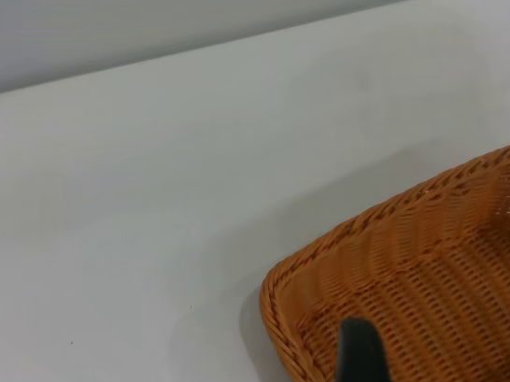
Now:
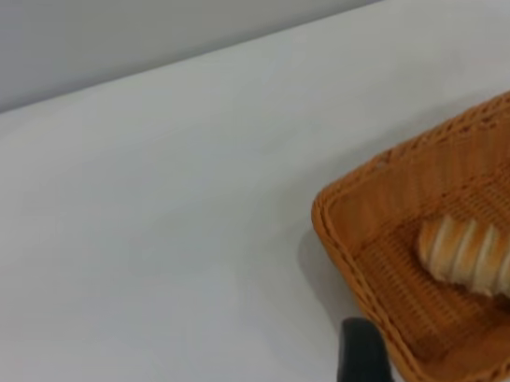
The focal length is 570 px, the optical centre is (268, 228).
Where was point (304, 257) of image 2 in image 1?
[246, 324]
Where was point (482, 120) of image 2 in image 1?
[455, 187]
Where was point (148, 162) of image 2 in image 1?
[67, 195]
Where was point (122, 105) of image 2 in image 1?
[37, 119]
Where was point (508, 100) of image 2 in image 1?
[486, 164]
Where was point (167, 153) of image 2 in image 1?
[90, 186]
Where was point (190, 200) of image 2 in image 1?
[115, 247]
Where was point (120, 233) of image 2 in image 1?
[26, 286]
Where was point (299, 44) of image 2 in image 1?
[253, 58]
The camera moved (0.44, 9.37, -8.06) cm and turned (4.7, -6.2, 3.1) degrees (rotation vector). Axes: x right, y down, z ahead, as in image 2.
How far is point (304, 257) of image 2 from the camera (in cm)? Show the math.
Match in image 1: (246, 324)
Lens distortion: small
Without the rotation = (246, 324) rotated by (-4.7, 6.2, -3.1) degrees = (315, 373)
Shift in y = 373 - 257 = 116 px
Pixels from centre = 373 - 228 = 145 px
Depth = (focal length × move down - pixels from centre × move ahead) / shift = (570 × 9.37 - 145 × (-8.06)) / 116 = (5340.9 - (-1168.7)) / 116 = 6509.6 / 116 = 56.1 cm
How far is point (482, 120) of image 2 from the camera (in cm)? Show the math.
Match in image 1: (455, 187)
Lens distortion: small
Without the rotation = (455, 187) rotated by (-4.7, 6.2, -3.1) degrees = (524, 221)
Shift in y = 221 - 120 = 101 px
Pixels from centre = 221 - 228 = -7 px
Depth = (focal length × move down - pixels from centre × move ahead) / shift = (570 × 9.37 - (-7) × (-8.06)) / 101 = (5340.9 - 56.42) / 101 = 5284.48 / 101 = 52.3 cm
